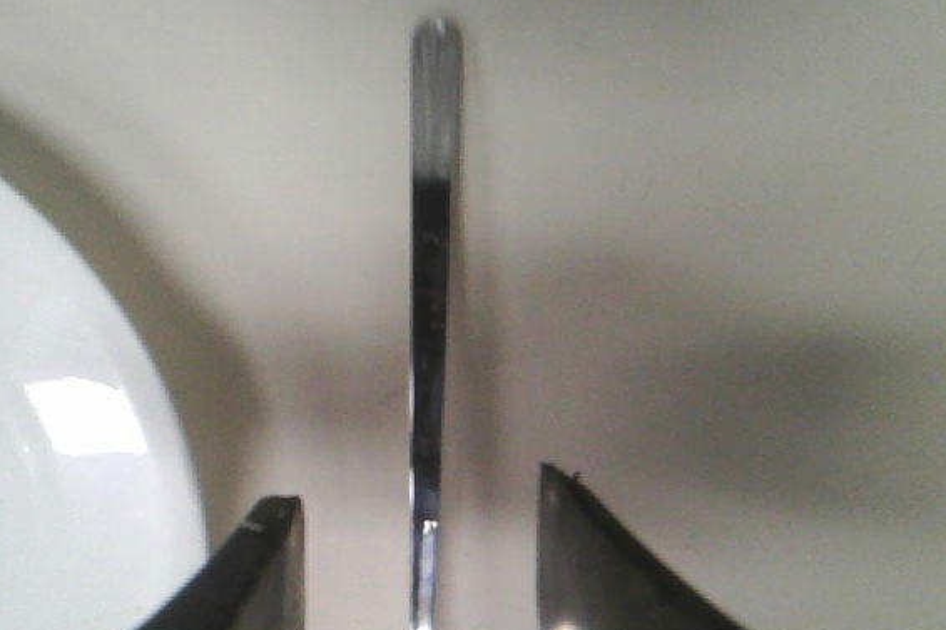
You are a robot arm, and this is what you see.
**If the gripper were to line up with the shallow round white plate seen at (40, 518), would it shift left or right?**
left

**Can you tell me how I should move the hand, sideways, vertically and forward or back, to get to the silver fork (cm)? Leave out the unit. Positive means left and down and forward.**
(-0.2, -6.6, 7.2)

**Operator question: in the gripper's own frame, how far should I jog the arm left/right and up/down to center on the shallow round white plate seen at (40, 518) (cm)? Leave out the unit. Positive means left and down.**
(8.2, 3.0)

